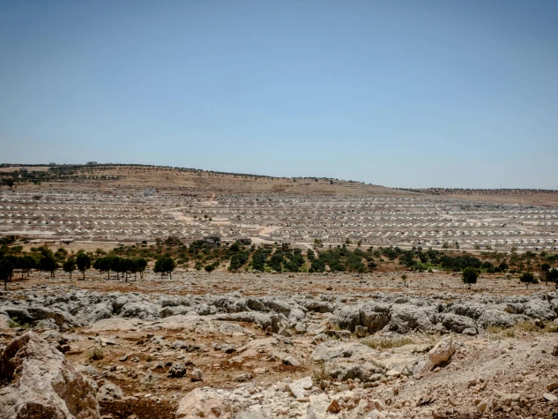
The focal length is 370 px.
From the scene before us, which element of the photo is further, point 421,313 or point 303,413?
point 421,313

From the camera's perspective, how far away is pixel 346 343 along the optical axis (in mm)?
10358

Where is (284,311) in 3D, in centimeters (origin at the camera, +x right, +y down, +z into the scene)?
(27, 468, 1673)

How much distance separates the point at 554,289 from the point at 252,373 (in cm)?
2949

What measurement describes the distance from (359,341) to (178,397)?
19.3 ft

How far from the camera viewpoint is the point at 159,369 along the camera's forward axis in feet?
29.4

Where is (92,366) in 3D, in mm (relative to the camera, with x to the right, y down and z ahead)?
(-4261, 3611, 8669)

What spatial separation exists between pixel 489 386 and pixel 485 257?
6528cm

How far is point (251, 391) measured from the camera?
302 inches

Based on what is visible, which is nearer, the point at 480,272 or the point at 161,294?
the point at 161,294

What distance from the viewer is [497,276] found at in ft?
141

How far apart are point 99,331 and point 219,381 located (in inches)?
231

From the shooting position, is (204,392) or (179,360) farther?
(179,360)

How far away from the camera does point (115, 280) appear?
36.2m

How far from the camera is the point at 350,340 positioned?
38.4 ft

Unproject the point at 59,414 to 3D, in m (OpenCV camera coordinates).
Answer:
(-2.55, 2.40, 4.43)

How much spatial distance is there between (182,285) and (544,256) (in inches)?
2397

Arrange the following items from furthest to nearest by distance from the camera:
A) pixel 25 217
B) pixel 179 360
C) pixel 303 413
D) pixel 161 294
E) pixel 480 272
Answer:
pixel 25 217, pixel 480 272, pixel 161 294, pixel 179 360, pixel 303 413

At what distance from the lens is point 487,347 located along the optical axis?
27.8ft

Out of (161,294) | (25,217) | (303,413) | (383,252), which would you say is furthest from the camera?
(25,217)

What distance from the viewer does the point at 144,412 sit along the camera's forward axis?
684cm

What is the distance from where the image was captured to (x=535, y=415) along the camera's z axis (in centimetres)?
469

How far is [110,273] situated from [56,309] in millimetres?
33176
